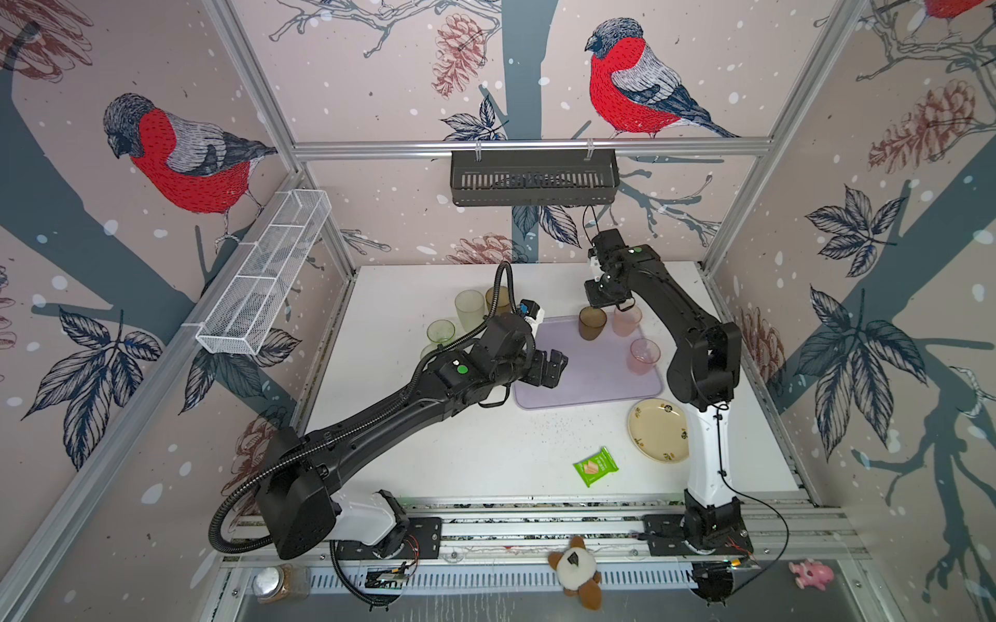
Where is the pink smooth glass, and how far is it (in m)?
(639, 362), 0.922 m
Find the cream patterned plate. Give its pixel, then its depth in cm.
(658, 428), 87.3 cm
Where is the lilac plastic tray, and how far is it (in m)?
(600, 373), 0.996 m
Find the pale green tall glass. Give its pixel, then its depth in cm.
(474, 310), 98.0 cm
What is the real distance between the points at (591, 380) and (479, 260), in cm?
54.0
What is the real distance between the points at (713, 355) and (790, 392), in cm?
45.2
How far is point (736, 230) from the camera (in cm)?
112.5
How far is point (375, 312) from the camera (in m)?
1.112
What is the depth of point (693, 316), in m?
0.603
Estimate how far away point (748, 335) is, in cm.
107.0
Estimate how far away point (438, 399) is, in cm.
50.6
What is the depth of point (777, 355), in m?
0.947
